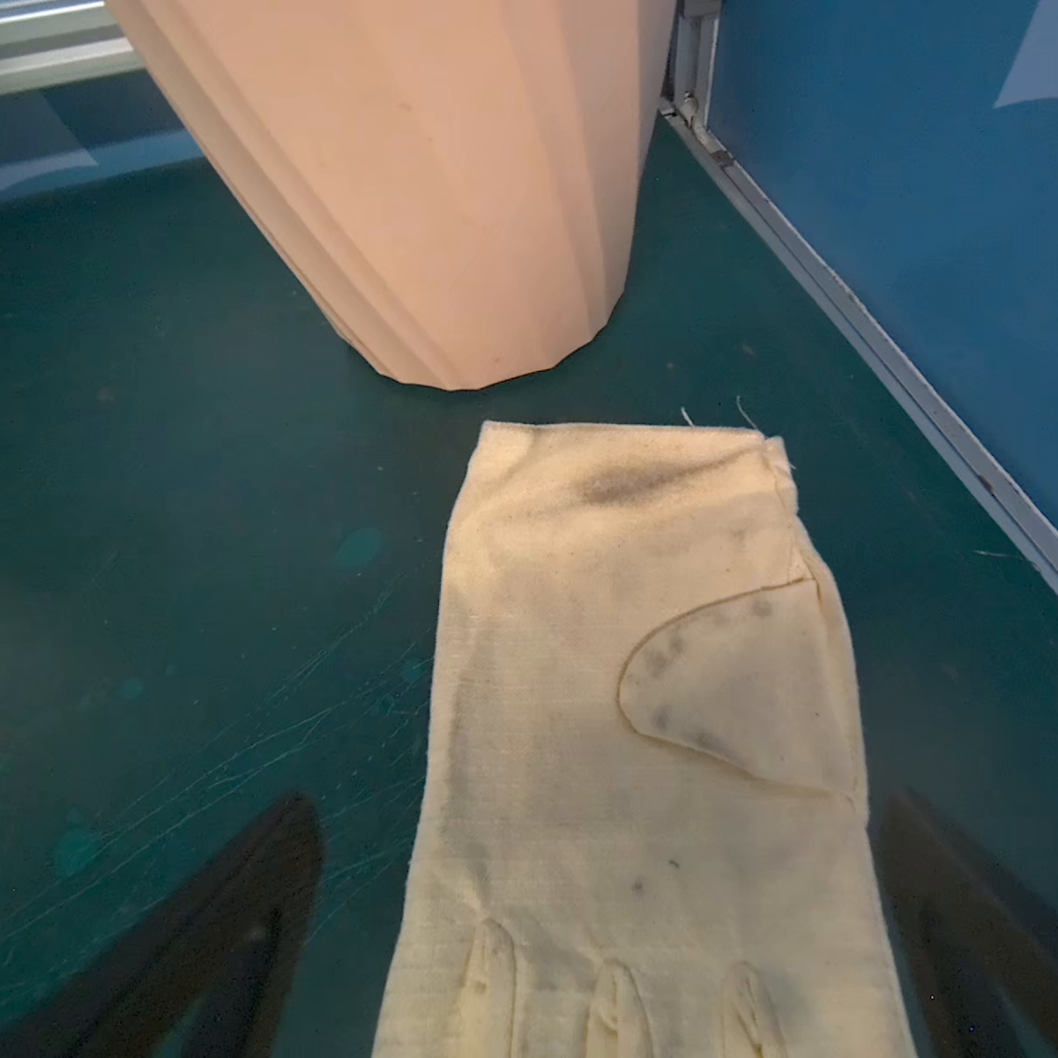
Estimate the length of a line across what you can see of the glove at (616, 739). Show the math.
Actual span ≈ 14.2 cm
Opposite edges: (428, 739), (862, 739)
Span in pixels = 862 - 428 = 434 px
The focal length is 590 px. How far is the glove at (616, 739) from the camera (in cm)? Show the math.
Depth = focal length · actual span / span in pixels = 590 · 14.2 / 434 = 19.3 cm
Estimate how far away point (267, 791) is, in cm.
19.3
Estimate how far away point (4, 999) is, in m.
0.167
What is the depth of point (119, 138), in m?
0.390
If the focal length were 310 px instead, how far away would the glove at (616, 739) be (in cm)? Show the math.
Depth = focal length · actual span / span in pixels = 310 · 14.2 / 434 = 10.1 cm
